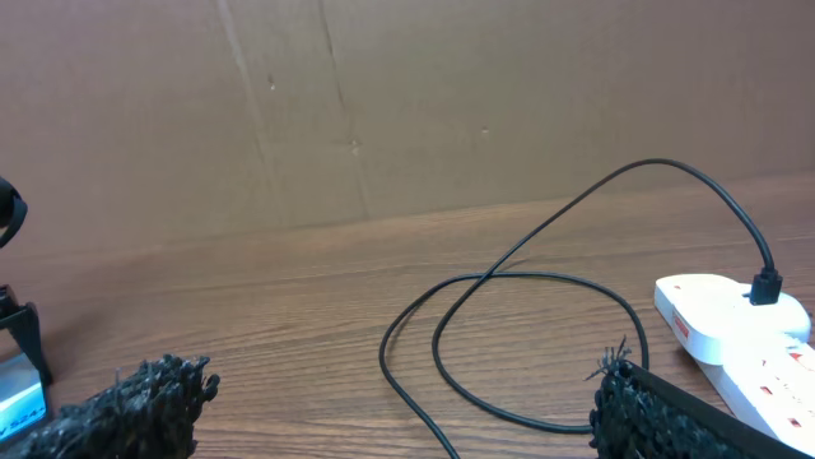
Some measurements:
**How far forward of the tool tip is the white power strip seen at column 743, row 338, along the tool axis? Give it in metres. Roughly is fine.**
0.14 meters

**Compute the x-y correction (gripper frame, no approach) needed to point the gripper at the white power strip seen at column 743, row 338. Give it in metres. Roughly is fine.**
Right: 0.21 meters, down: 0.10 meters

